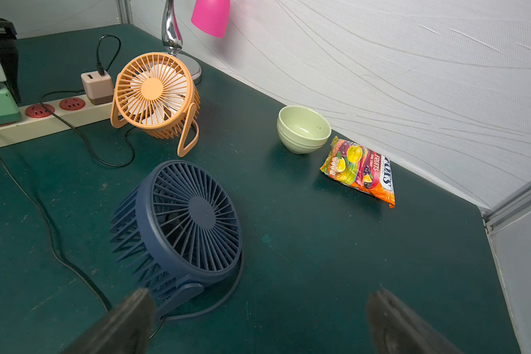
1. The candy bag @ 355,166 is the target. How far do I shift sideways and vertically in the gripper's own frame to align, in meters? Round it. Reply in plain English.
To line the gripper up with the candy bag @ 355,166 in its own frame, it should move 0.20m right and 0.10m down.
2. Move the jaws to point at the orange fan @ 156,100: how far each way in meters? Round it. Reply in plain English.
Getting the TCP in line with the orange fan @ 156,100 takes 0.17m left and 0.02m up.
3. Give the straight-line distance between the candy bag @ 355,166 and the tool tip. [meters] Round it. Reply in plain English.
The candy bag is located 0.42m from the end effector's fingertips.
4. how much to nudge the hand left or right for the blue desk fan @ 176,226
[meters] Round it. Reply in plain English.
Compared with the fingertips, the blue desk fan @ 176,226 sits off to the side by 0.08m left.
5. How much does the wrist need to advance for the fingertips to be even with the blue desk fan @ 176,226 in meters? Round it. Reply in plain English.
In the pointing direction, the distance still to close between the jaws and the blue desk fan @ 176,226 is 0.10m.
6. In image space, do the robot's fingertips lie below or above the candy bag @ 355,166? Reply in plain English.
In the photo, the robot's fingertips are below the candy bag @ 355,166.
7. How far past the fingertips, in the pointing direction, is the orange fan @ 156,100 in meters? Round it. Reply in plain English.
The orange fan @ 156,100 lies ahead of the gripper tips, along the gripper axis, by 0.33m.
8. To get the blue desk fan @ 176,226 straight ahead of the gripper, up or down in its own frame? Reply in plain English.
For pointing at the blue desk fan @ 176,226, the required vertical shift in the end effector's frame is down.
